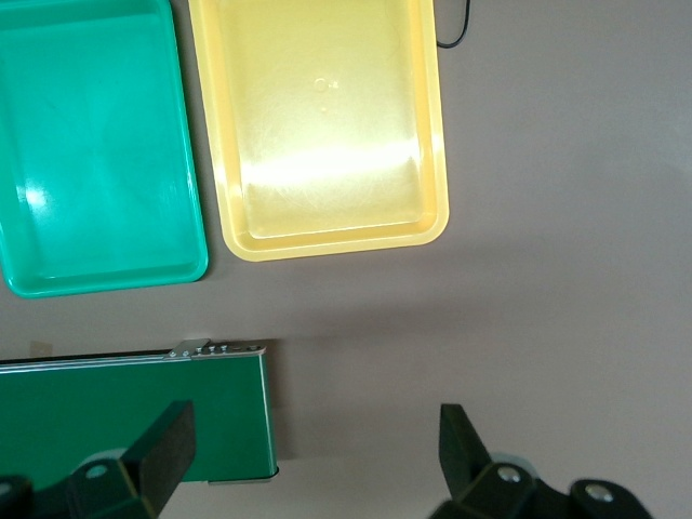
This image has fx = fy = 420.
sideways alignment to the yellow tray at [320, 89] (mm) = 19 to the left
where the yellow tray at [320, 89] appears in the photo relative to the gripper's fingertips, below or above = above
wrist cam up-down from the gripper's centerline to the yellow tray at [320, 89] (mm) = 223 up
